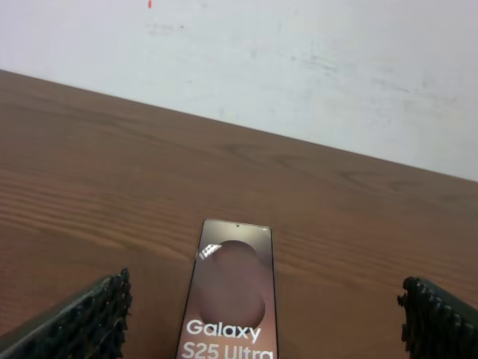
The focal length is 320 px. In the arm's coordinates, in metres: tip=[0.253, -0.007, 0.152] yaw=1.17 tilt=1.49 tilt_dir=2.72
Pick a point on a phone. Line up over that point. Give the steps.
Phone: at (232, 289)
Going straight down, the gripper lands: below the image
Offset right in the image ≈ 0.004 m
Offset up in the image ≈ 0.137 m
Image right, in the arm's axes = (cos(yaw), sin(yaw)) = (cos(1.17), sin(1.17)) = (0.390, 0.921)
Image up, in the arm's axes = (-sin(yaw), cos(yaw)) = (-0.921, 0.390)
Move = offset right × image right + offset up × image up = 0.004 × (0.390, 0.921) + 0.137 × (-0.921, 0.390) = (-0.125, 0.057) m
Goal = tip + move = (0.253, -0.007) + (-0.125, 0.057) = (0.128, 0.050) m
Distance to move = √((-0.125)² + 0.057²) = 0.137 m
Lined up before the move (within 0.02 m)? 0.137 ≥ 0.02, so no
